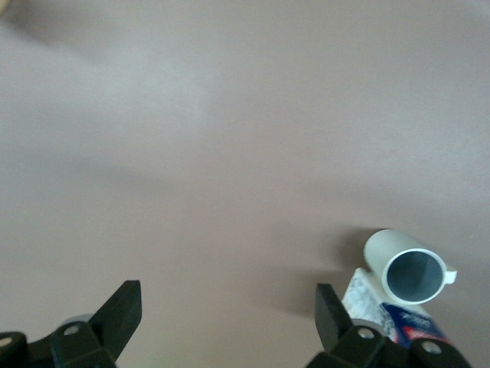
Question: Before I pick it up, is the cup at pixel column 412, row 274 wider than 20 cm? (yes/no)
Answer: no

